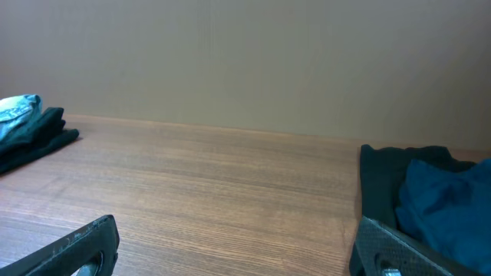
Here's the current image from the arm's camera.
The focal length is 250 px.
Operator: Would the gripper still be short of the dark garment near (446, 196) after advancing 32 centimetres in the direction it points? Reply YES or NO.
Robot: NO.
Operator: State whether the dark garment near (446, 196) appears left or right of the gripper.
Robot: Right.
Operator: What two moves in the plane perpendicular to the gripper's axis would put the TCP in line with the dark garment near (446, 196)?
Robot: Right 29.0 centimetres / down 15.3 centimetres.
